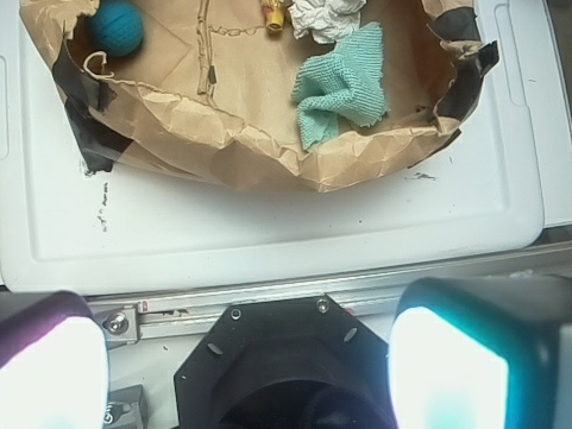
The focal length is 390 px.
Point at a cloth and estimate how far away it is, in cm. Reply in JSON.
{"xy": [343, 88], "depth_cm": 25.6}
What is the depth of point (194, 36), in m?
0.303
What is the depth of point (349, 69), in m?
0.252
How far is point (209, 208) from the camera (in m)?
0.294
